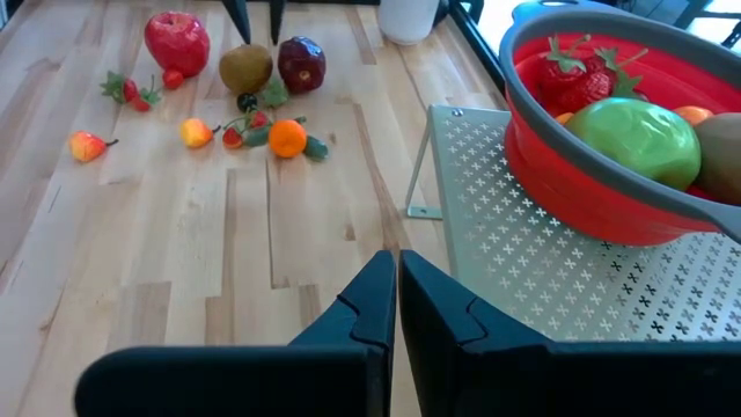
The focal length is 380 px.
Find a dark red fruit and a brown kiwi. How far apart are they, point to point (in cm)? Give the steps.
Dark red fruit: pixel (302, 61), depth ≈ 48.6 cm
Brown kiwi: pixel (246, 64), depth ≈ 47.7 cm
Gap in the image plane ≈ 7.1 cm
Depth gap = 48.6 - 47.7 = 0.9 cm
Distance = sqrt(gap in the image plane^2 + depth gap^2) = sqrt(7.1^2 + 0.9^2) = 7.2 cm
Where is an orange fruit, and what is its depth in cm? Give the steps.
Location: (286, 137)
Opposite edges: (269, 138), (306, 138)
Size in the image = 306 - 269 = 37 px
Actual size ≈ 4.2 cm
Distance = focal length * actual size / size in the image = 380 * 4.2 / 37 = 43.1 cm
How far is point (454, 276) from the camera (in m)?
0.226
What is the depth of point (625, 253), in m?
0.242
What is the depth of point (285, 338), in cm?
32.1
